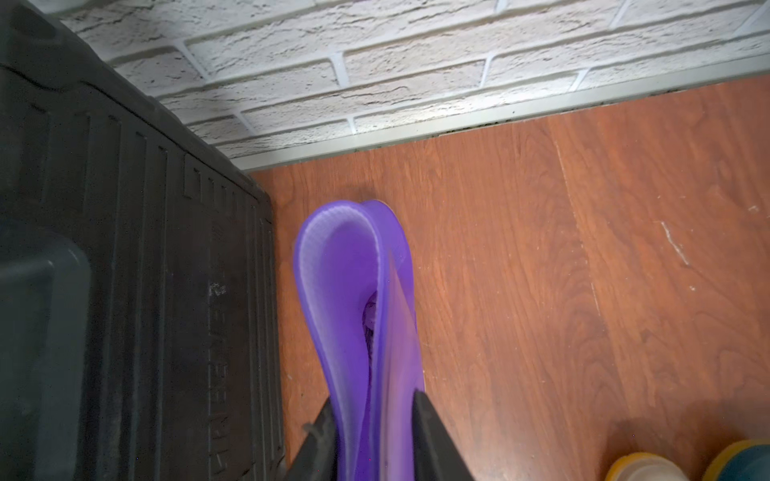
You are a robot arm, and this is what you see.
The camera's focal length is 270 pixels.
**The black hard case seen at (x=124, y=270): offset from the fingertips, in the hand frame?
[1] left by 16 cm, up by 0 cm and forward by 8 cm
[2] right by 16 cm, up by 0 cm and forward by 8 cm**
1

